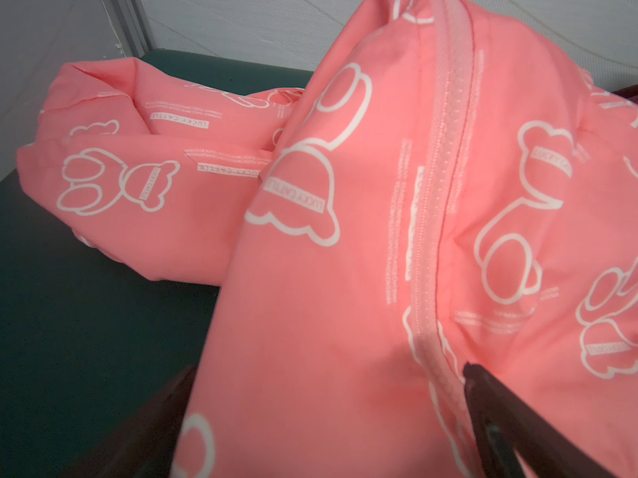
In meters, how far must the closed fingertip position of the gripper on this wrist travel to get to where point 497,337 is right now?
0.07

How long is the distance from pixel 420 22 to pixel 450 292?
0.10 m

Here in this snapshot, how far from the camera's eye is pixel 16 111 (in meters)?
0.26

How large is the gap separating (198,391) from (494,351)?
10.8cm

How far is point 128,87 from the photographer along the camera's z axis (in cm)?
21.6

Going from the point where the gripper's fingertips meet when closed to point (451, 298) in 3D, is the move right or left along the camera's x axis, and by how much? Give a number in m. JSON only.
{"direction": "right", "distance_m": 0.051}

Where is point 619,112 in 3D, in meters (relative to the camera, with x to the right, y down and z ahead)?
(0.145, -0.057, 0.119)

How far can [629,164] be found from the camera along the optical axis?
111mm

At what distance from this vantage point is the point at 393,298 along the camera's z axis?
0.09 meters

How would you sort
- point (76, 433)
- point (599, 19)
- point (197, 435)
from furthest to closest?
1. point (599, 19)
2. point (76, 433)
3. point (197, 435)

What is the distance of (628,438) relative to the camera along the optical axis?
10.4 cm

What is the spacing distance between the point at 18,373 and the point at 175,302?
74 mm

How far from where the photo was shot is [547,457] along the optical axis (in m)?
0.06

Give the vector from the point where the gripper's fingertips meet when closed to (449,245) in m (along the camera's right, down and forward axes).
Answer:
(0.048, -0.046, 0.010)

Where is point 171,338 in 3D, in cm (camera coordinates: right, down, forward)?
(-8.4, 5.3, 16.0)

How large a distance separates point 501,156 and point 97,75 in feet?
0.91

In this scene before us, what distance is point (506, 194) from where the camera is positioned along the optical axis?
0.10 meters

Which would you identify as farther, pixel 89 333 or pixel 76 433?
pixel 89 333

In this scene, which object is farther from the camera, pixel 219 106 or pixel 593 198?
pixel 219 106

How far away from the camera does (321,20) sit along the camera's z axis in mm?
325

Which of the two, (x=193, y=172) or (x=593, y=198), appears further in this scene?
(x=193, y=172)

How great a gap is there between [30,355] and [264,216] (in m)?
0.17

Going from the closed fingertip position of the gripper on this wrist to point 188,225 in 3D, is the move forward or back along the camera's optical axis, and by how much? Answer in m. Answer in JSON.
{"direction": "forward", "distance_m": 0.065}

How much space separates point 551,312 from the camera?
4.23 inches

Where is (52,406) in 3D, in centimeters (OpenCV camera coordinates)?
(-13.0, 7.7, 14.1)

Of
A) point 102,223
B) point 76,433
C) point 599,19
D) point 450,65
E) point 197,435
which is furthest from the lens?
point 599,19

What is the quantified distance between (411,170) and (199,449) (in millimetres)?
95
